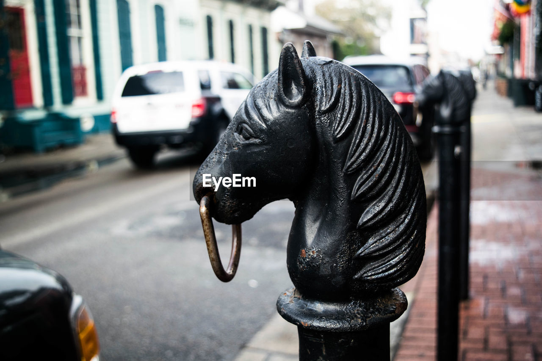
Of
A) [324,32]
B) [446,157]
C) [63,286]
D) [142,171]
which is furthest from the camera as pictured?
[324,32]

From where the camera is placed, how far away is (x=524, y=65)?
77.6 ft

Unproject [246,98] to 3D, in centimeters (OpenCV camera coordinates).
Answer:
(-6, -18, 118)

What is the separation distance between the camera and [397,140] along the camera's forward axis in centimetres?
108

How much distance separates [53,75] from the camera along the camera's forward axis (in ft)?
49.5

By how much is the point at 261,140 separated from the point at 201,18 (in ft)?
74.7

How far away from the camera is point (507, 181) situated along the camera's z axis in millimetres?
7586

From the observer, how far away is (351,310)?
1.15 meters

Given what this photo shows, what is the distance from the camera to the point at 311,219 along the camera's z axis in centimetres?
115

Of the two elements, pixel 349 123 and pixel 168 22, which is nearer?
pixel 349 123

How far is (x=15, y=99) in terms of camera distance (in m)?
14.2

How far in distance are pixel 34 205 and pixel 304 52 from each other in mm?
7841

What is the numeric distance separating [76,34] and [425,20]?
54.2 metres

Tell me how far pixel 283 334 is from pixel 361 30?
5763cm

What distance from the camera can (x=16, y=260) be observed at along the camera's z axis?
2.54m

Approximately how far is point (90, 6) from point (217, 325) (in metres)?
14.7

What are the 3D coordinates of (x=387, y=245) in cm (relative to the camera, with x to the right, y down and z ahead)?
(24, 13, 110)

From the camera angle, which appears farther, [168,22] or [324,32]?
[324,32]

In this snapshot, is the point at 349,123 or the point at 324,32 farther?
the point at 324,32

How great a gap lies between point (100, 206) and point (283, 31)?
88.1 feet

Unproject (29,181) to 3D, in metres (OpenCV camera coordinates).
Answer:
(-4.55, 0.02, 9.93)

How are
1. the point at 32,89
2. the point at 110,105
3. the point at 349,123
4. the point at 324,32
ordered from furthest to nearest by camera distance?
the point at 324,32 > the point at 110,105 > the point at 32,89 > the point at 349,123

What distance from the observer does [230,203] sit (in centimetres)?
118
